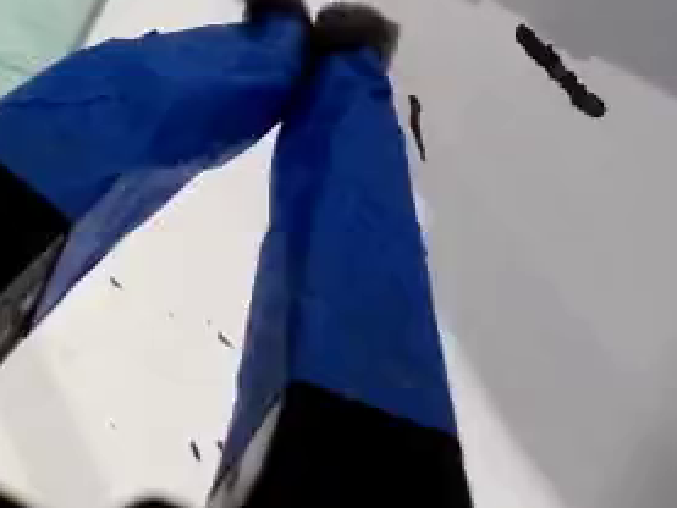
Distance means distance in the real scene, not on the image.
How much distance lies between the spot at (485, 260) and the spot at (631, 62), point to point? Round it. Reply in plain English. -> The 3D distance between the spot at (485, 260) and the spot at (631, 62) comes to 4 cm.
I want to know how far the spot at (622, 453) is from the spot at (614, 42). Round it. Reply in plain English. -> As the crow flies, the spot at (622, 453) to the spot at (614, 42) is 6 cm.
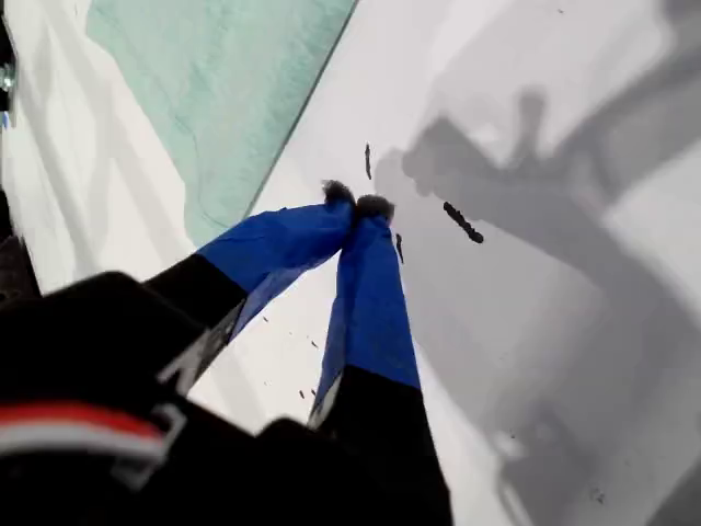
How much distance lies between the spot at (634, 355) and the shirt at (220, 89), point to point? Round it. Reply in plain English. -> The 3D distance between the spot at (634, 355) and the shirt at (220, 89) comes to 20 cm.
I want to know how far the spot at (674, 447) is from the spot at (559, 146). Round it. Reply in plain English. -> As the crow flies, the spot at (674, 447) to the spot at (559, 146) is 8 cm.
